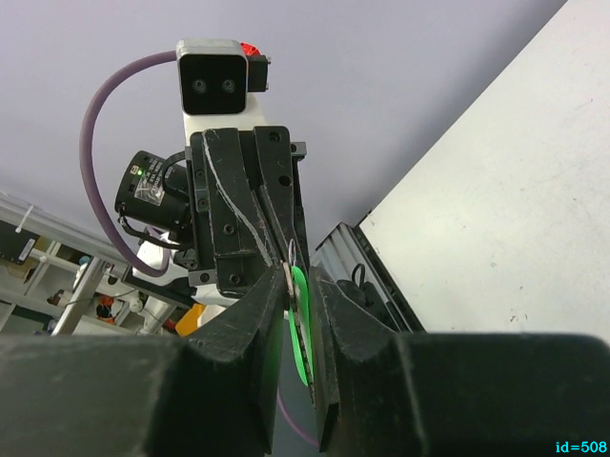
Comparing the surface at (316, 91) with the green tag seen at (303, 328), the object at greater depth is the surface at (316, 91).
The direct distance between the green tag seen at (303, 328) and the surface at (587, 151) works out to 20.8 inches.
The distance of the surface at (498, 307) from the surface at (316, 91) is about 18.2 inches.
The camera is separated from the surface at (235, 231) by 8.9 inches.
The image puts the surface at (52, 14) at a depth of 20.6 inches.
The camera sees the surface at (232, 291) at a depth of 8.5 inches.
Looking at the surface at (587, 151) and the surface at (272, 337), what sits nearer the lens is the surface at (272, 337).
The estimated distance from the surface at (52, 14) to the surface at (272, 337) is 25.2 inches.
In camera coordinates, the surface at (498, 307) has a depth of 19.5 inches.
